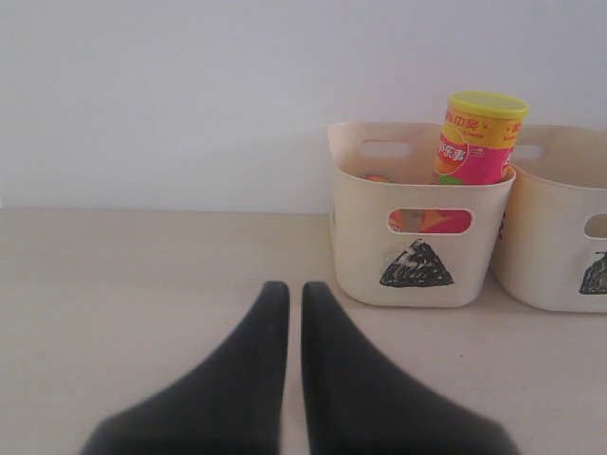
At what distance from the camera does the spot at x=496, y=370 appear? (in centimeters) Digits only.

40.4

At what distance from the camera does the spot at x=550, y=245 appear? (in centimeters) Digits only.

45.6

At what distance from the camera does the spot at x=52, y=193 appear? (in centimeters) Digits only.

67.3

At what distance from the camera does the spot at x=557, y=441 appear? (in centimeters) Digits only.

34.0

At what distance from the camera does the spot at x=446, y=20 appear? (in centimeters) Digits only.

58.0

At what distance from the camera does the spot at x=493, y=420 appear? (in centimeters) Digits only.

35.6

